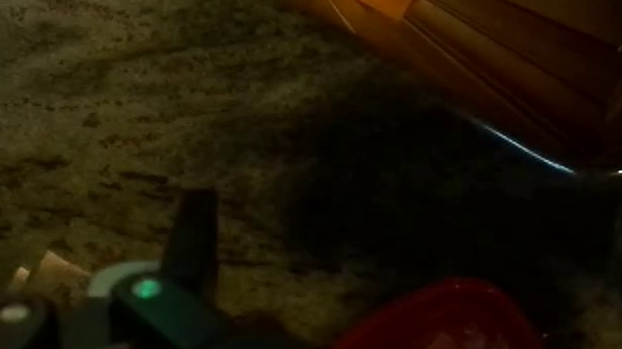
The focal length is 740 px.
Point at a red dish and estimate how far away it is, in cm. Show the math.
Pixel: (453, 329)
Edges: (348, 331), (530, 326)
Size in pixels = sqrt((530 - 348)**2 + (331 - 326)**2) = 182 px
Physical size ~ 13.1 cm
Depth = focal length * physical size / size in pixels = 740 * 13.1 / 182 = 53.3 cm
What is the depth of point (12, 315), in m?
0.106
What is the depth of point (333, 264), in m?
0.522
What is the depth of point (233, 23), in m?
0.463
